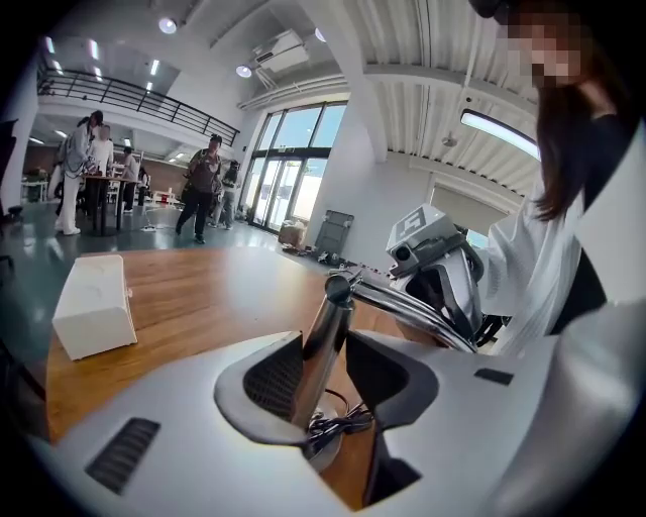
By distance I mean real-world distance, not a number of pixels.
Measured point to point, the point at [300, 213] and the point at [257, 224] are 1.7 m apart.
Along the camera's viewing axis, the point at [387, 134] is 2.2 m out.
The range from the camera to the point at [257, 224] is 4.8 m.
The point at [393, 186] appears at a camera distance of 2.8 m.
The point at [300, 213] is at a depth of 4.1 m.
